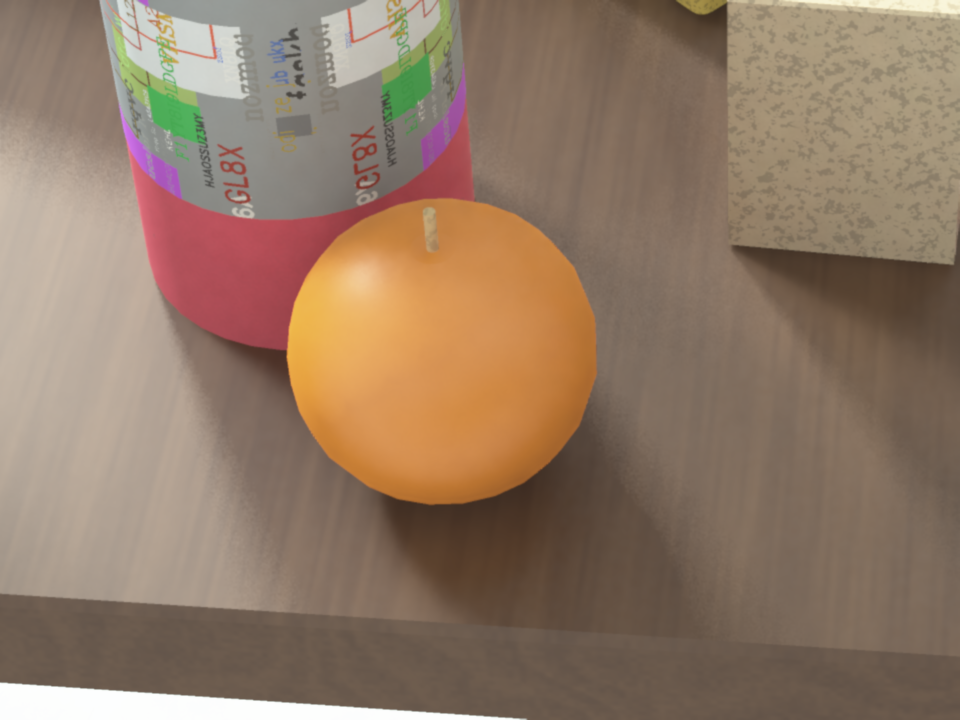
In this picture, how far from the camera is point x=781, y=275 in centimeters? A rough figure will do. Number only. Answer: 71
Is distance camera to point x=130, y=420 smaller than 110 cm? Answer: yes
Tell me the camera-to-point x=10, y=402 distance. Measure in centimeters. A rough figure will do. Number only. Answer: 70
